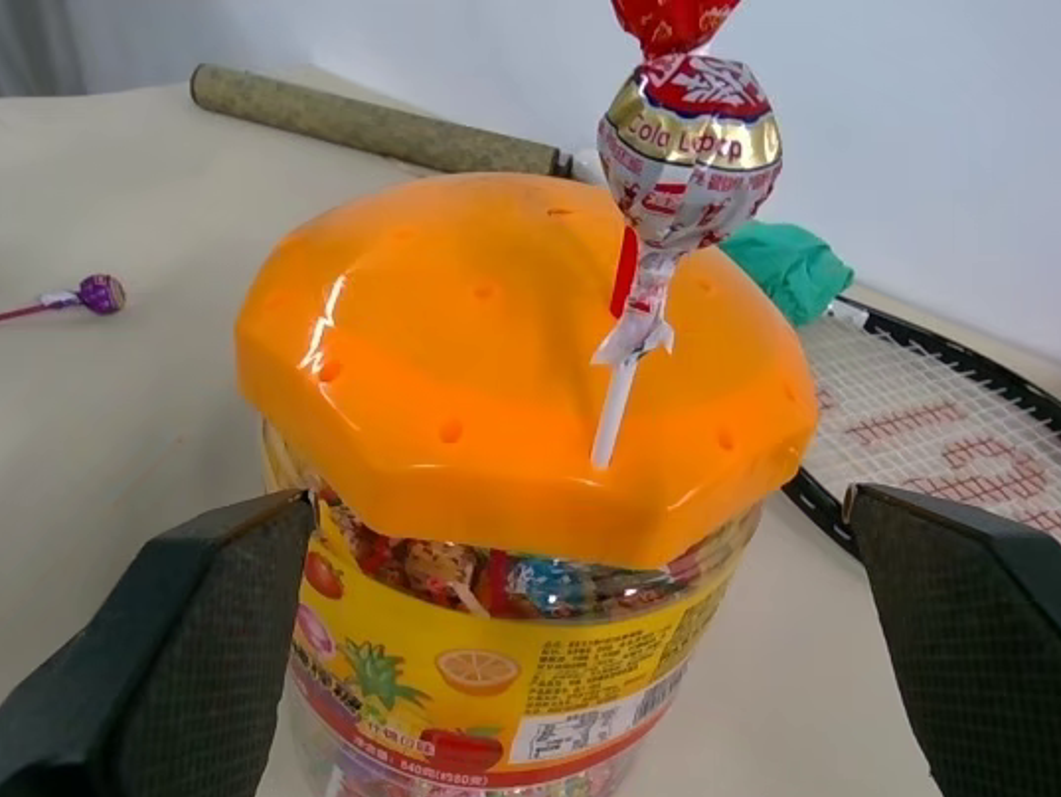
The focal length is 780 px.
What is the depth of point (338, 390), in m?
0.163
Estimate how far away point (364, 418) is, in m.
0.161
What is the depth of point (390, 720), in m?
0.199
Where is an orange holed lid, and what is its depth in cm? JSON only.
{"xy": [504, 356], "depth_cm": 16.3}
